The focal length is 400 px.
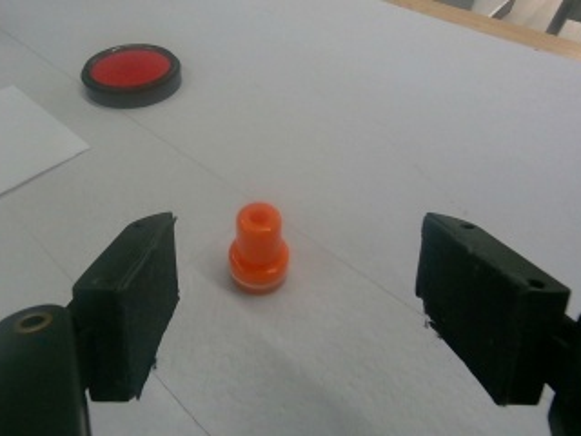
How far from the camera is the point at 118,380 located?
0.226 feet

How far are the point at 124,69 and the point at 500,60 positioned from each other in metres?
0.297

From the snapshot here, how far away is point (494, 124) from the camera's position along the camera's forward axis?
0.272 metres

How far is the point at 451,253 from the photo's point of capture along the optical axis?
0.294 feet

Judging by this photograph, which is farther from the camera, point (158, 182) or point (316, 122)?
point (316, 122)

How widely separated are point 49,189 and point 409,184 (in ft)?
0.652

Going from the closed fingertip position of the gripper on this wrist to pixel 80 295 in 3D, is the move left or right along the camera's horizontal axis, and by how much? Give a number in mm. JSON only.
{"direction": "left", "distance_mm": 37}

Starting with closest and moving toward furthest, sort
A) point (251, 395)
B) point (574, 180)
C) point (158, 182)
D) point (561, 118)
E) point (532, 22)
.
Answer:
point (251, 395), point (158, 182), point (574, 180), point (561, 118), point (532, 22)

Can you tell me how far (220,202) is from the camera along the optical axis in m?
0.208

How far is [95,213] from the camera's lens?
19.7cm

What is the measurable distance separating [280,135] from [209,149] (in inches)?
1.81

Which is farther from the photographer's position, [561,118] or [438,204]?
[561,118]

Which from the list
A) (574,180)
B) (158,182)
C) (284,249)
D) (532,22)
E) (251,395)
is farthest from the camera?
(532,22)

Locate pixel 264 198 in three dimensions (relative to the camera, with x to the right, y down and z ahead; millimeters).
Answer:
(-15, -10, 212)

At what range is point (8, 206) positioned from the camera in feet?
0.642

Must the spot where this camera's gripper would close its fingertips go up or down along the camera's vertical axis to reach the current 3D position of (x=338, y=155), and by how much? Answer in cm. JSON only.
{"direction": "up", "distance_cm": 4.4}

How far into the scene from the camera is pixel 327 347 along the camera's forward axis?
160 mm

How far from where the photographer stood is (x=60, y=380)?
0.050m

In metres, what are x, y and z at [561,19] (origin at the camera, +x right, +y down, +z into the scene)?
(0.895, -0.659, 1.365)

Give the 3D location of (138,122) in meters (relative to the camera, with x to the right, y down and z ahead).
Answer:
(-0.099, -0.062, 0.250)

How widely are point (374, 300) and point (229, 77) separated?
7.95 inches

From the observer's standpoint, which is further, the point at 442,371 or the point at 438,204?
the point at 438,204

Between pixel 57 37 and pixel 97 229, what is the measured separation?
0.768ft

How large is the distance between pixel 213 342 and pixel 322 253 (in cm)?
6.6

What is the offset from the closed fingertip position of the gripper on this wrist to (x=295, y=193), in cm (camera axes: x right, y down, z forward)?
(0.1, -2.0, 10.4)

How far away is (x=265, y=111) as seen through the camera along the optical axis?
26.6 cm

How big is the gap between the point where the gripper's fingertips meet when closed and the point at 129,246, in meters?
0.047
